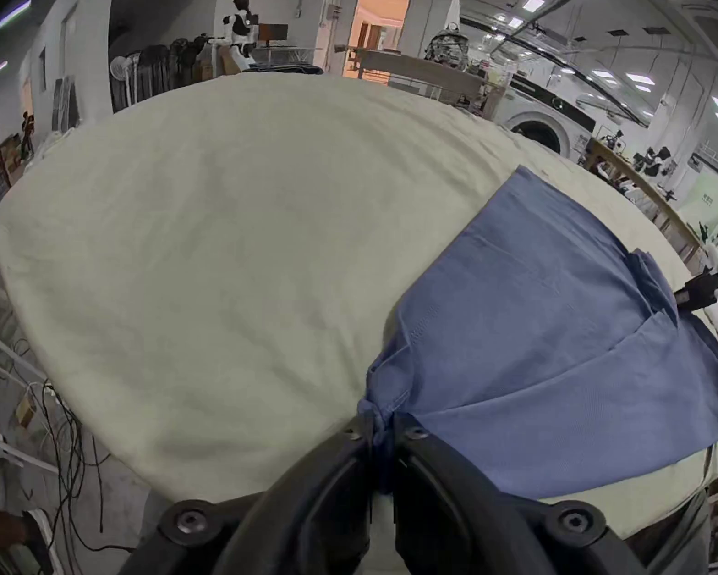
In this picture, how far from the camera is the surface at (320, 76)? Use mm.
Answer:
The depth is 698 mm.
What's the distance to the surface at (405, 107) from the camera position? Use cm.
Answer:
The camera is 49.6 cm from the surface at (405, 107).
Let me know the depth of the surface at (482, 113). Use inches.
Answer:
Close to 49.5 in.
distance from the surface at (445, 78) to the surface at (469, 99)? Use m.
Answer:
That's roughly 0.236 m.
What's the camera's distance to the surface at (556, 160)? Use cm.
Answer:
I'd estimate 61.6 cm.
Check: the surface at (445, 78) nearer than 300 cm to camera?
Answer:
Yes.
